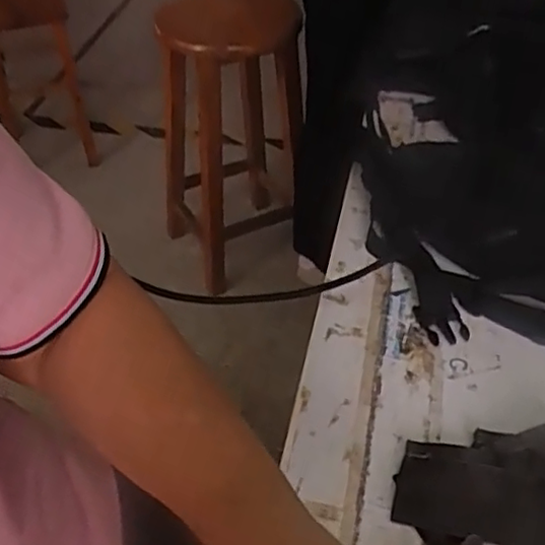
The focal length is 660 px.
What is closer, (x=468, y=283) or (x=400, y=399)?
(x=400, y=399)

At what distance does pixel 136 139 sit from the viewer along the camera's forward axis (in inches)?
91.52

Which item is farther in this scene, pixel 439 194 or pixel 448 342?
pixel 439 194

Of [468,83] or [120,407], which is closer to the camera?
[120,407]

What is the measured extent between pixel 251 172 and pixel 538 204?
1346mm

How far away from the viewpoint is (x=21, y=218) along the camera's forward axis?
11.24 inches

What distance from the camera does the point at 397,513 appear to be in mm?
374

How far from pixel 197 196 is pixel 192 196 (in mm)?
14

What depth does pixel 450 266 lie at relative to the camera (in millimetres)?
525

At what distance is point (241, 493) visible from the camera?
0.245 meters

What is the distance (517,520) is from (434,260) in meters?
0.227

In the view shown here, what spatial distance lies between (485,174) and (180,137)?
3.673 ft

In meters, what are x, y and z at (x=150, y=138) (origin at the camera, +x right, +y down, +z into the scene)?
(-0.424, -0.464, 2.330)

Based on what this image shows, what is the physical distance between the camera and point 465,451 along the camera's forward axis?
15.55 inches

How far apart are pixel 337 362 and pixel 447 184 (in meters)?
0.176

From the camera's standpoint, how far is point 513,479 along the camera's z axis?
0.373 m

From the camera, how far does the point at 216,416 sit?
0.280 meters

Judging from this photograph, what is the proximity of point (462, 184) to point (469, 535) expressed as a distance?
27.7 centimetres

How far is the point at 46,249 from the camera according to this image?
0.983 feet

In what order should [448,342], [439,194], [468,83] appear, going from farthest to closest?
1. [468,83]
2. [439,194]
3. [448,342]

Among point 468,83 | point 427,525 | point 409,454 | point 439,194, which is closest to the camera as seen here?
point 427,525

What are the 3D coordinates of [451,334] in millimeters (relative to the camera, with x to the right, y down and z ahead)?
(129, 45, 477)

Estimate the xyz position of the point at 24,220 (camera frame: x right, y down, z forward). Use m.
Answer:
(-0.107, -0.022, 0.287)
